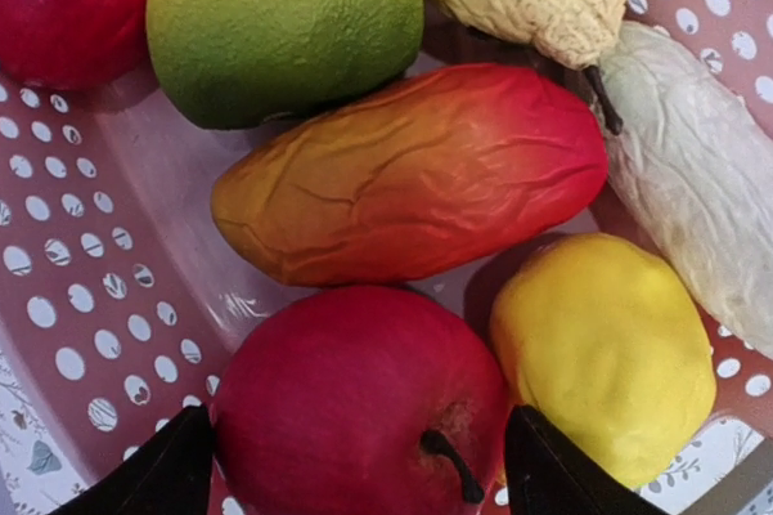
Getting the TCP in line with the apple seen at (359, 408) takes 0 millimeters right and 20 millimeters up.
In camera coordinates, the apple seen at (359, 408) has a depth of 77 millimeters.
